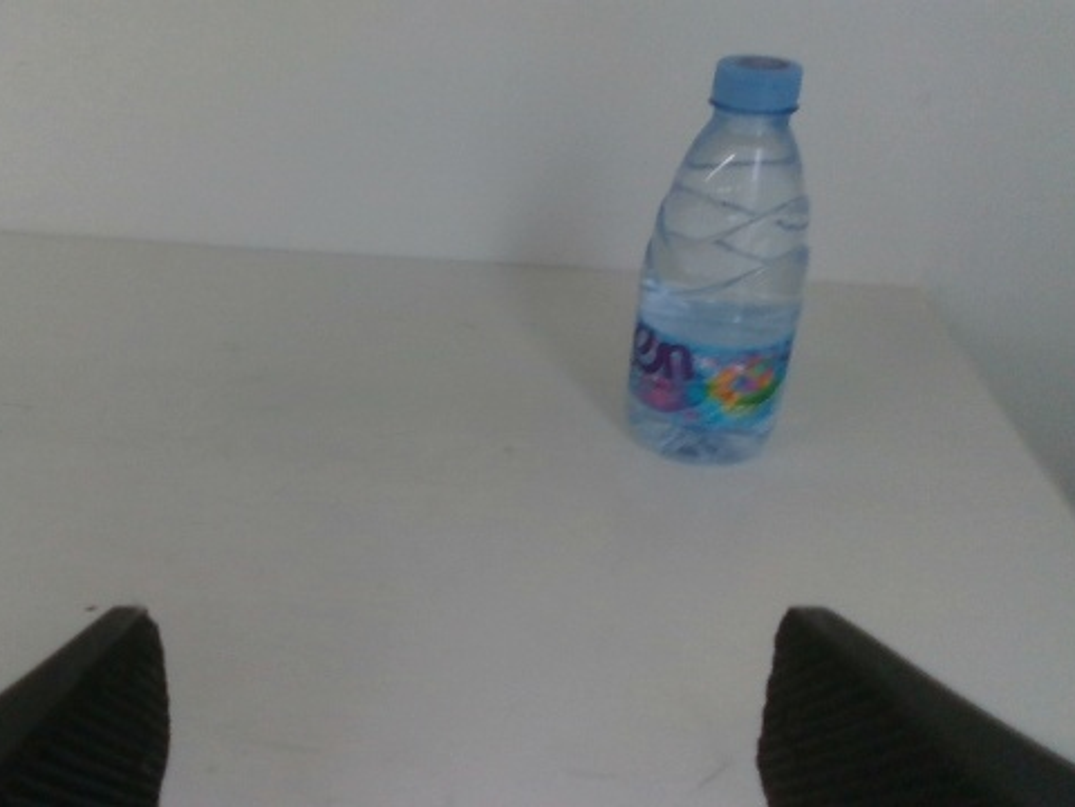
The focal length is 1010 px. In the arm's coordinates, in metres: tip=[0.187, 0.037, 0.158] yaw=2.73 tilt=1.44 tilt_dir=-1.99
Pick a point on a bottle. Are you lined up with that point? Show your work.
Bottle: pixel (726, 283)
Where the gripper would land if lowered straight down: below the image
Offset right in the image ≈ 0.114 m
Offset up in the image ≈ 0.277 m
Image right, in the arm's axes = (cos(yaw), sin(yaw)) = (cos(2.73), sin(2.73)) = (-0.916, 0.400)
Image up, in the arm's axes = (-sin(yaw), cos(yaw)) = (-0.400, -0.916)
Move = offset right × image right + offset up × image up = 0.114 × (-0.916, 0.400) + 0.277 × (-0.400, -0.916) = (-0.215, -0.208) m
New position = tip + move = (0.187, 0.037) + (-0.215, -0.208) = (-0.028, -0.171) m
Length of the move = √((-0.215)² + (-0.208)²) = 0.299 m
Lined up (within 0.02 m)? 0.299 ≥ 0.02, so no
